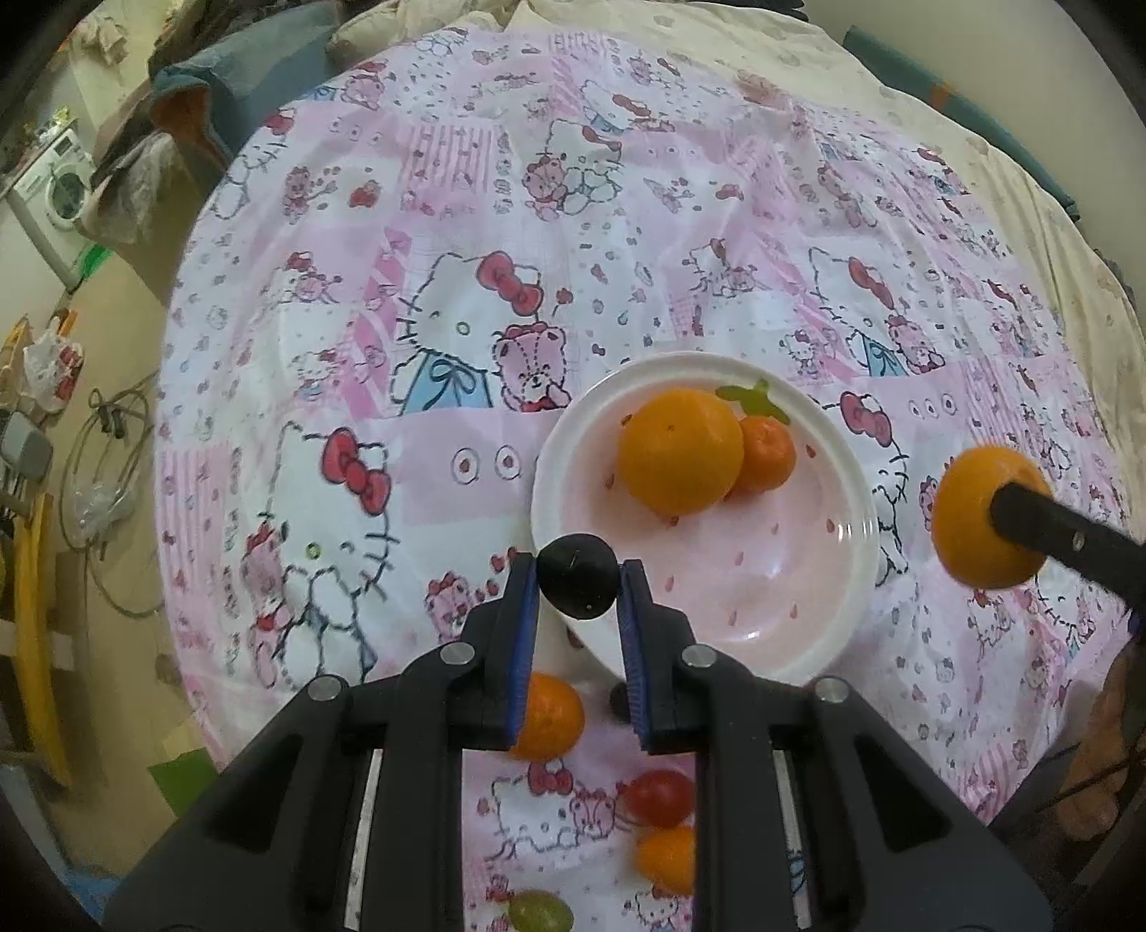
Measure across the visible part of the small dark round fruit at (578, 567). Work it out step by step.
Real span: about 2.4 cm
Endpoints: (578, 533), (578, 620)
Apparent span = 620 - 533 = 87 px
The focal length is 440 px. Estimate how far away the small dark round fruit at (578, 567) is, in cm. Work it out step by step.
Distance from the camera = focal length * real span / apparent span = 440 * 2.4 / 87 = 12.1 cm
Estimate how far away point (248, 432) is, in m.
0.208
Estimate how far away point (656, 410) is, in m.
0.212
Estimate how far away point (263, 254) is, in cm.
24.6
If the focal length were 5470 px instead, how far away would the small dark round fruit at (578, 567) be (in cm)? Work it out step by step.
Distance from the camera = focal length * real span / apparent span = 5470 * 2.4 / 87 = 150.9 cm
